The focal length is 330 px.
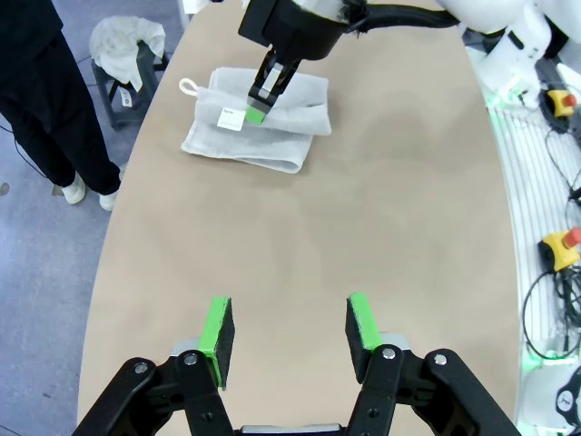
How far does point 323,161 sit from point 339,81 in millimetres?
169

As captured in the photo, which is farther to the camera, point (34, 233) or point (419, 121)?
point (34, 233)

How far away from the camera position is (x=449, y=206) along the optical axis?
44.9 cm

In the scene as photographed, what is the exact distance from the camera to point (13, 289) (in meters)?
1.161

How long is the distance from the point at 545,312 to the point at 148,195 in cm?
78.9

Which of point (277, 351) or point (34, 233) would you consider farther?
point (34, 233)

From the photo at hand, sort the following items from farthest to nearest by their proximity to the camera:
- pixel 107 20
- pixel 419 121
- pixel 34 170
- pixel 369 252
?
pixel 34 170
pixel 107 20
pixel 419 121
pixel 369 252

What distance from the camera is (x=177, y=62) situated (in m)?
0.514

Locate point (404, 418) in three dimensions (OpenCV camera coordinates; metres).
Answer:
(0.144, 0.241, 0.343)

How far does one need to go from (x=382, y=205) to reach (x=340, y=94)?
20.4 cm

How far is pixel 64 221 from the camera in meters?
1.297

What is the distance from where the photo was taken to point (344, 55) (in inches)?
21.37

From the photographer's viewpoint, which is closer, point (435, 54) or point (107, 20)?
point (435, 54)

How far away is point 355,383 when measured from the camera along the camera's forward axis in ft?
1.171

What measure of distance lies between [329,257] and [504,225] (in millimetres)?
297

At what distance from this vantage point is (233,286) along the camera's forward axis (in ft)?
1.273

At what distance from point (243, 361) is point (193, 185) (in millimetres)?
236

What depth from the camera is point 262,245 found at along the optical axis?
16.08 inches

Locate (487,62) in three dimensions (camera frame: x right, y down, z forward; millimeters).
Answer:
(548, -447, 711)

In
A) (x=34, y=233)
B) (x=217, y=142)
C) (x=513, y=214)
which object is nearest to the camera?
(x=217, y=142)

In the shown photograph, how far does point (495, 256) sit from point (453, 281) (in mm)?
91

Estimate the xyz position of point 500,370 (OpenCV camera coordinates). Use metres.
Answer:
(0.301, 0.207, 0.367)

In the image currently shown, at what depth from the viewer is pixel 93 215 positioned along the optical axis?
1.319 meters
